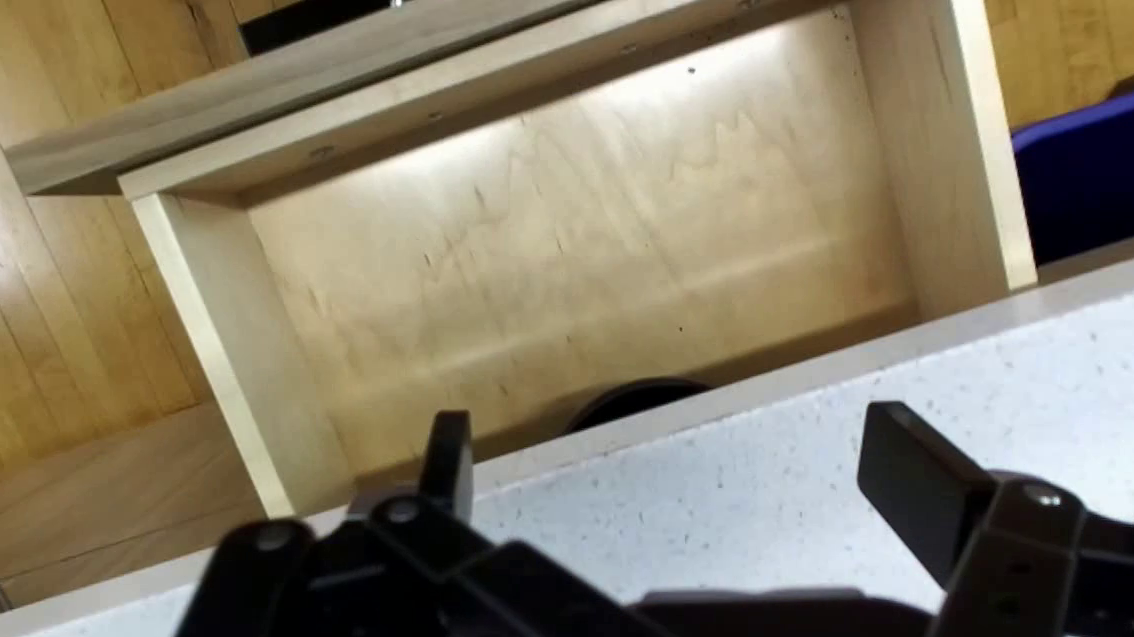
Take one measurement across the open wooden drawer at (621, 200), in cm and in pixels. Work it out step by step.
Physical size ≈ 36.5 cm
Endpoints: (191, 335), (997, 84)
Size in pixels = √((997 − 191)² + (335 − 84)²) = 844 px
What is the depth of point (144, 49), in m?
1.06
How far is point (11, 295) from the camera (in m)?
1.14
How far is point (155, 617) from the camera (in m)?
0.29
